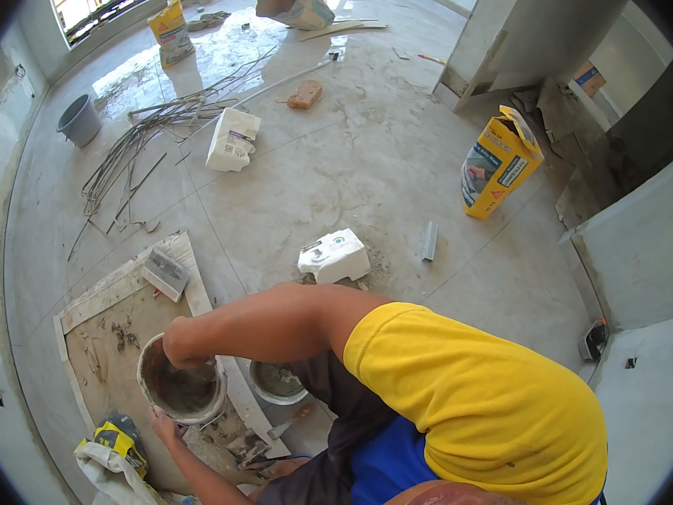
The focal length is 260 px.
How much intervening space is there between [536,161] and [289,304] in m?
0.89

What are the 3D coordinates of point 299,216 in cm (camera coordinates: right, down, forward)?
(-12.7, -12.6, 88.9)

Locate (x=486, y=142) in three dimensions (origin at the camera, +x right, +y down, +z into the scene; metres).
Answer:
(0.503, -0.370, 0.709)

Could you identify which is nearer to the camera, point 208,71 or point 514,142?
point 514,142

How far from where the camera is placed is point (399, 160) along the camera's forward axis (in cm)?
100.5

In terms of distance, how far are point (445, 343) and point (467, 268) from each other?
0.83 metres

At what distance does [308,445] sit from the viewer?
0.67 meters

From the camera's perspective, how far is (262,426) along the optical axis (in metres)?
0.61

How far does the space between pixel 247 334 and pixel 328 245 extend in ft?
1.83

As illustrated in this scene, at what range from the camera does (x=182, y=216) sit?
838 mm

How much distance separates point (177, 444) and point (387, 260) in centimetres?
81.1

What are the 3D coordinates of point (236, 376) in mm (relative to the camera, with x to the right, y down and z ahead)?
(-292, 363, 655)

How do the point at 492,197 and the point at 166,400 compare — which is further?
the point at 492,197

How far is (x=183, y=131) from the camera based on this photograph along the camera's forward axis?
3.155 feet

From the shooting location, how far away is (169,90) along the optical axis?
1040mm

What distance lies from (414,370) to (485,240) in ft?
3.18

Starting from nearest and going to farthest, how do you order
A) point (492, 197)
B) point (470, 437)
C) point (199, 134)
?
point (470, 437) → point (492, 197) → point (199, 134)

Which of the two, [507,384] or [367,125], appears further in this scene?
[367,125]

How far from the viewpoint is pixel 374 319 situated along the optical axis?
0.23 m

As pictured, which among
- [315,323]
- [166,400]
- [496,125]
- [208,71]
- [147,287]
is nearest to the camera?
[315,323]

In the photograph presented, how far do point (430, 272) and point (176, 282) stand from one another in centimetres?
85.2

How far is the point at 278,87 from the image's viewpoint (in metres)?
1.10

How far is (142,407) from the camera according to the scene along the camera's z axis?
57.1 cm
